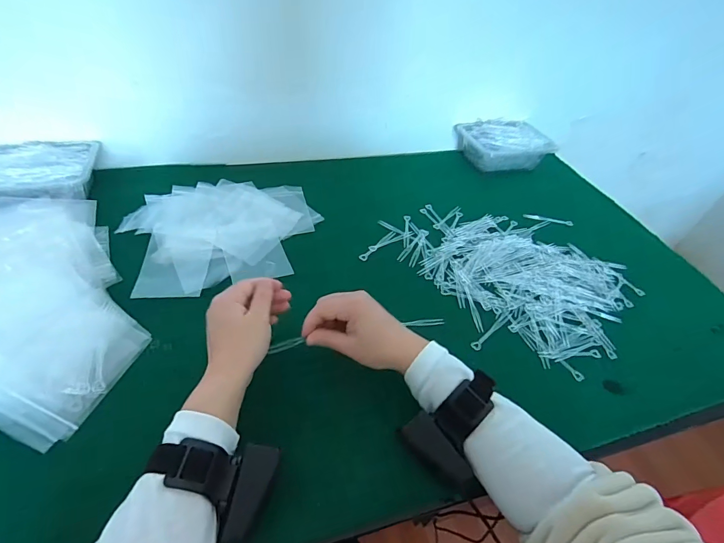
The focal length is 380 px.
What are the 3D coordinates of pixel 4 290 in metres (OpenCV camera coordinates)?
(-0.357, 0.019, 0.377)

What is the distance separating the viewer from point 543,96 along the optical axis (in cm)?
166.9

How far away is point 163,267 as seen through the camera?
49.4 centimetres

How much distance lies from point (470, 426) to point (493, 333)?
171 mm

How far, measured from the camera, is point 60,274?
1.350 ft

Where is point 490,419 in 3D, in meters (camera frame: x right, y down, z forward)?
(0.116, 0.134, 0.341)

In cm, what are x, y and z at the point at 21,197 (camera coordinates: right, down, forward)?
(-44.8, -9.7, 49.8)

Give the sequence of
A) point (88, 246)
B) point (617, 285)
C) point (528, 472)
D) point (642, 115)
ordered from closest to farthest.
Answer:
point (528, 472) → point (88, 246) → point (617, 285) → point (642, 115)

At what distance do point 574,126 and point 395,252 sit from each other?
4.870ft

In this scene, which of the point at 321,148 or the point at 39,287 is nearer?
the point at 39,287

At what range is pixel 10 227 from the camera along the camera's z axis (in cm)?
44.5

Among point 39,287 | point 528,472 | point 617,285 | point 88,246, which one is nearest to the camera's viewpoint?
point 528,472

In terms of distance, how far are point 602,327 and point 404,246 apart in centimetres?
28.7

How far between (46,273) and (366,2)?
0.92 metres

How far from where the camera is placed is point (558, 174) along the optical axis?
0.82 m

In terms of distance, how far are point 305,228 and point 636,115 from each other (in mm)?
1450

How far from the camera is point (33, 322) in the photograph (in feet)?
1.24

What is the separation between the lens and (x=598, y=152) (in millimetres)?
1569

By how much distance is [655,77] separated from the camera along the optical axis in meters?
1.29

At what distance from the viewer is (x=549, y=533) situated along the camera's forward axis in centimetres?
29.5

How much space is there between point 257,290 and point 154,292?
16.2cm

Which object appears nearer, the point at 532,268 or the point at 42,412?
the point at 42,412

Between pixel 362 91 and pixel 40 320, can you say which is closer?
pixel 40 320
